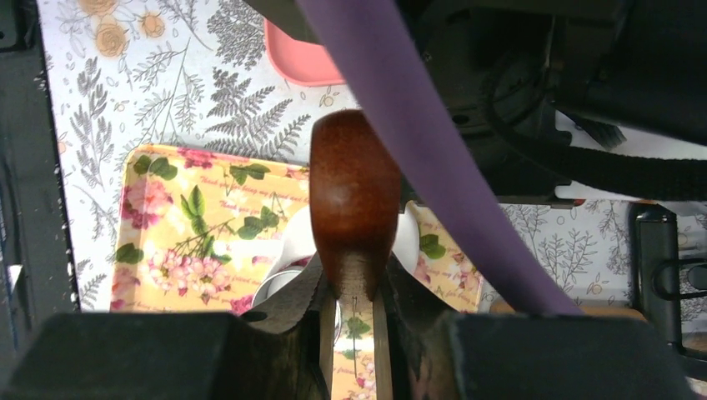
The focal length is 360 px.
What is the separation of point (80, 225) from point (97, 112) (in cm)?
10.0

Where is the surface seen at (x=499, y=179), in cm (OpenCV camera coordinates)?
(6.6, -1.1, 16.6)

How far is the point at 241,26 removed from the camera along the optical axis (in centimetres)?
29.0

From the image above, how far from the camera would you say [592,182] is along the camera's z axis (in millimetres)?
101

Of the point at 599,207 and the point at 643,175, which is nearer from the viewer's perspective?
the point at 643,175

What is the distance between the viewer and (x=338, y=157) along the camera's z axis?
0.202ft

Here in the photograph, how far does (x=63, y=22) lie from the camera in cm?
30.3

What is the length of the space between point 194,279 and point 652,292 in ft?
1.17

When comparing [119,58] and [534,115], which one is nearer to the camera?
[534,115]

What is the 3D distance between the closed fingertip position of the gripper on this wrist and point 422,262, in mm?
151

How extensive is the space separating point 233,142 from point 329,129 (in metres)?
0.26

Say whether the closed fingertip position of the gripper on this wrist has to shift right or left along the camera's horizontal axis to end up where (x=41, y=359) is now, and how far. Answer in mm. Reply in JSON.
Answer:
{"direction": "left", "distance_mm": 27}

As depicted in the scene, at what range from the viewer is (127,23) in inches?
11.75

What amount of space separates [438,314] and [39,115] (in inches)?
15.33

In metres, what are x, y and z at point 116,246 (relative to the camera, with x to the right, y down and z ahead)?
(-0.201, 0.035, 0.298)

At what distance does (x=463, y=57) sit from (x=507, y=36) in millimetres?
12

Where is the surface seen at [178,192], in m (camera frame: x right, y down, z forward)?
(-0.150, -0.009, 0.302)

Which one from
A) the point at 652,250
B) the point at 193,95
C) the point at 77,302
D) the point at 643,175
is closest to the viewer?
the point at 643,175

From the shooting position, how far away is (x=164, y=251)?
306mm

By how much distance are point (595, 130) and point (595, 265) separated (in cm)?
17.4

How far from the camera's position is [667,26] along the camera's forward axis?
0.07m

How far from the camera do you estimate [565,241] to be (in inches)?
11.08

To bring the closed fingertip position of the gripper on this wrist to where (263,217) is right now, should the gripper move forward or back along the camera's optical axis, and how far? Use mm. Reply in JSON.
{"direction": "forward", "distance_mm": 147}

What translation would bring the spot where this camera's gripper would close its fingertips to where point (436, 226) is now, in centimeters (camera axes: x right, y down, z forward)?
(6.4, -0.1, 13.7)

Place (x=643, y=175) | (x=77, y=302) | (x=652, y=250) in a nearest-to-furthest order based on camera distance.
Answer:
(x=643, y=175), (x=652, y=250), (x=77, y=302)

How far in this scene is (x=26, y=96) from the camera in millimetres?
310

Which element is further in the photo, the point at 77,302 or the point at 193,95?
the point at 77,302
